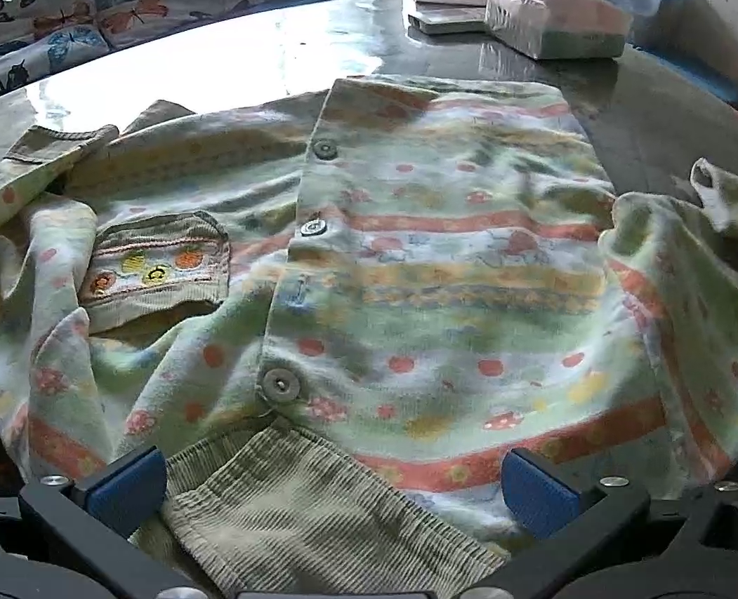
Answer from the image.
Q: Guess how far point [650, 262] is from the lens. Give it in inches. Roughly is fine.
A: 8
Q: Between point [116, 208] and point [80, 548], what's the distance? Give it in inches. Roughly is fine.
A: 10
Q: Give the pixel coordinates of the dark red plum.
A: Not visible
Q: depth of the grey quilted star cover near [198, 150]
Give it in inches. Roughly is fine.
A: Not in view
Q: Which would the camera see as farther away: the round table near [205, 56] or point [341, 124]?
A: round table near [205, 56]
